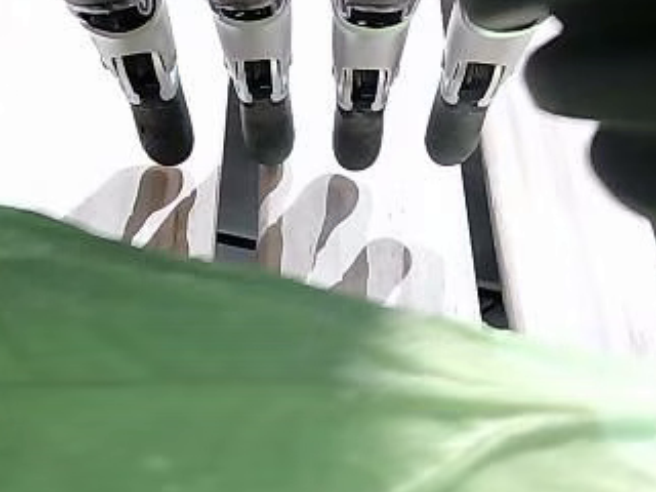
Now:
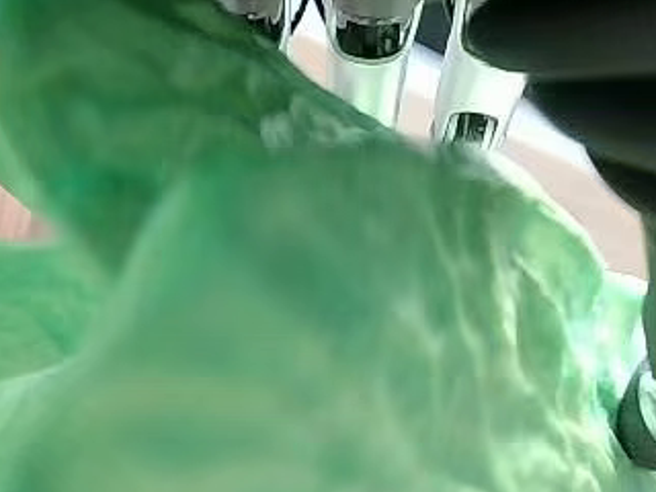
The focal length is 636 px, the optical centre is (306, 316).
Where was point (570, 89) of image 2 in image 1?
on the gripper
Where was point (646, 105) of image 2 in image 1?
on the gripper
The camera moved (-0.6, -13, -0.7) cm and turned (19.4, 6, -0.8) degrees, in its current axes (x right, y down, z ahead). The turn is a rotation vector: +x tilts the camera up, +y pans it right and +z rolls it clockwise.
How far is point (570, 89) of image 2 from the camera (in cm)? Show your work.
Match in image 1: it moves with the camera, so can't triangulate
Estimated depth ≈ 6.3 cm
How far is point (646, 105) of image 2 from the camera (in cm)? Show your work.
Match in image 1: it moves with the camera, so can't triangulate
Estimated depth ≈ 5.8 cm
